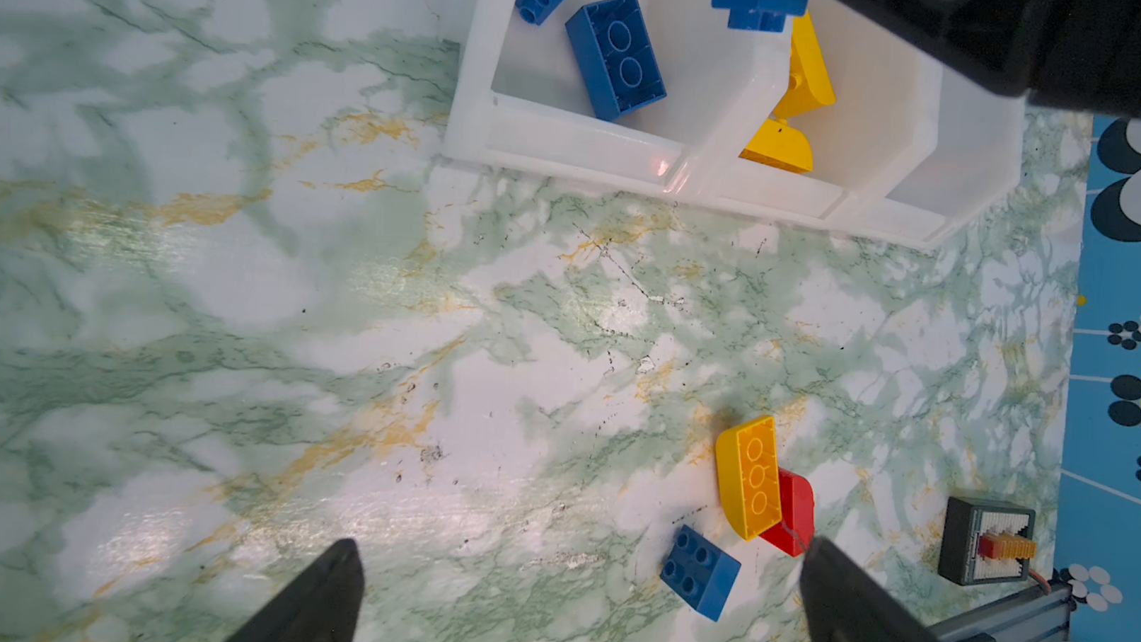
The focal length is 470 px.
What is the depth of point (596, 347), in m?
0.255
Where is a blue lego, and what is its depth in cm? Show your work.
Position in the image: (608, 35)
Edges: (579, 68), (651, 46)
Size in the image = √((651 - 579)² + (68 - 46)²) = 75 px
Physical size ≈ 3.8 cm
Distance = focal length · physical size / size in the image = 470 · 3.8 / 75 = 23.8 cm
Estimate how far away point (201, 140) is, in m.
0.173
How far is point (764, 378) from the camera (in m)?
0.317
